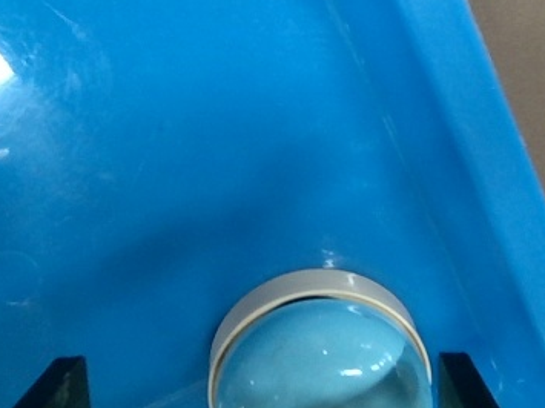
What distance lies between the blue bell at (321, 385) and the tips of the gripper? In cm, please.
around 2.3 cm

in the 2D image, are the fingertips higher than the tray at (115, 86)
no

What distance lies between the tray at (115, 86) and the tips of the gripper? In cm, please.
around 8.6 cm

